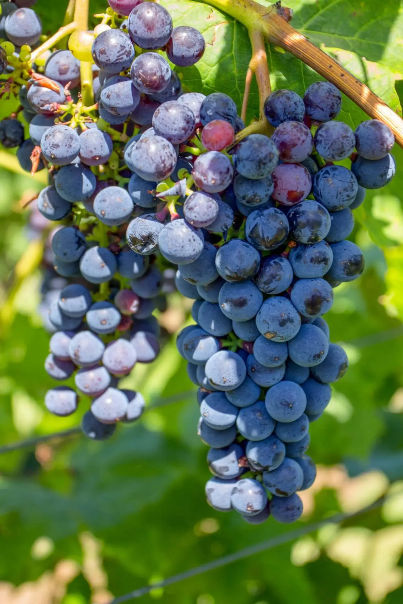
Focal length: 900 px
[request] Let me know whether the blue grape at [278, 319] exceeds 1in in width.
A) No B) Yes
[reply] A)
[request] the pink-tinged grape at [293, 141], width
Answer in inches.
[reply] 0.5in.
